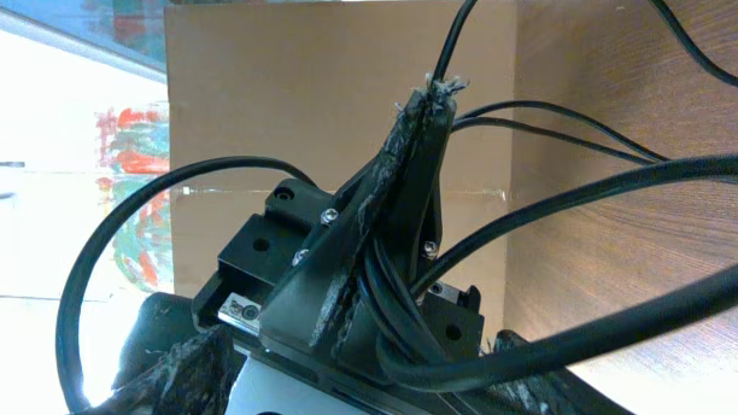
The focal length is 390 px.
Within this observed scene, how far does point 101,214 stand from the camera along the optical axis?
2421mm

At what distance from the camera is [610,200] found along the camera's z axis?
0.477 meters

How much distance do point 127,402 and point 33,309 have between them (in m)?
3.175

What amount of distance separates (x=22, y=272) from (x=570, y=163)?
10.404ft

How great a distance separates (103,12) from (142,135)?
0.774m

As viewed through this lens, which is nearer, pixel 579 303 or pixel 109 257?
pixel 579 303

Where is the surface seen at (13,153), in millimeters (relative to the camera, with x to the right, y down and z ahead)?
(-1997, -302, 2161)

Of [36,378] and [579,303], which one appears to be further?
[36,378]

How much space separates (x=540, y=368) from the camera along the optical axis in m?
0.070

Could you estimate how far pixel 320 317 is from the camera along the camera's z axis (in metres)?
0.116

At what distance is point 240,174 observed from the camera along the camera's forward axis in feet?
2.838

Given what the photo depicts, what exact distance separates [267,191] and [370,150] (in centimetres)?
24.7

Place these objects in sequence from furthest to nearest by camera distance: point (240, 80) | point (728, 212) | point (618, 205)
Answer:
point (240, 80), point (618, 205), point (728, 212)

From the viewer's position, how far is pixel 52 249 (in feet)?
8.020

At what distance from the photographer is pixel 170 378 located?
6.9cm

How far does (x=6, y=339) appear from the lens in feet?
7.908

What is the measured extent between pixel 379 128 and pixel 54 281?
269.3cm

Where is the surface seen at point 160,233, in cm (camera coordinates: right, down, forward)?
(-130.5, 16.3, 243.6)

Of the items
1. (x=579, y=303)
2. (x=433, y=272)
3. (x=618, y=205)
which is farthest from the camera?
(x=579, y=303)

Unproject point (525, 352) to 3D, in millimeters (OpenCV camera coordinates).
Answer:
(28, 26, 71)

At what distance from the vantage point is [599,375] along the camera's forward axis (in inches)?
19.81

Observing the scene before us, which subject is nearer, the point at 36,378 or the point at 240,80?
the point at 240,80

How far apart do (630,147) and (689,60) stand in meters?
0.105
